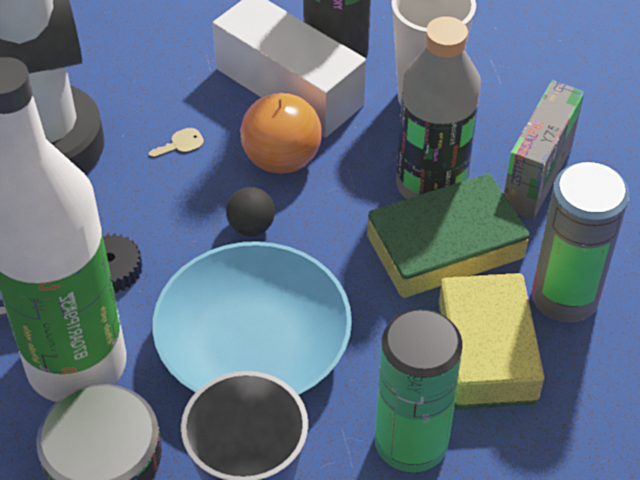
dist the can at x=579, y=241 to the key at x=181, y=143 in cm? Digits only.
37
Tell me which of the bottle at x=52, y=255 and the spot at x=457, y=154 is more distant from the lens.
spot at x=457, y=154
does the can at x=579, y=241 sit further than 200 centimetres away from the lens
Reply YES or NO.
NO
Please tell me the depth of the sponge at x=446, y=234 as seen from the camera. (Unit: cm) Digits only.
104
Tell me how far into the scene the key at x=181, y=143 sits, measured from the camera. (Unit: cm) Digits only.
114
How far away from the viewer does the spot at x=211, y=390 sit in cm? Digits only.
89
